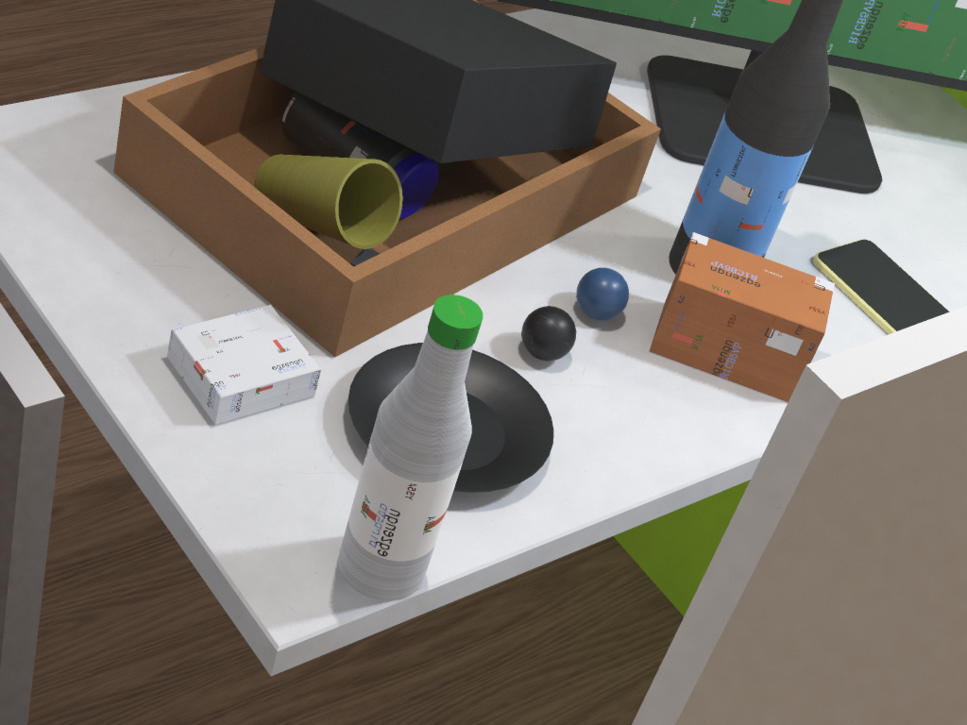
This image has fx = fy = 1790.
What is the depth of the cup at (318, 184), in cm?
147.3
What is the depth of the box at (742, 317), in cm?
138.2
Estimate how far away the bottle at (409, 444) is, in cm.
111.2
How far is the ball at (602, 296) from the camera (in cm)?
141.8
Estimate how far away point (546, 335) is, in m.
1.371
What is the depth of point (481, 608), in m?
2.370
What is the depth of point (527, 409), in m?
1.334
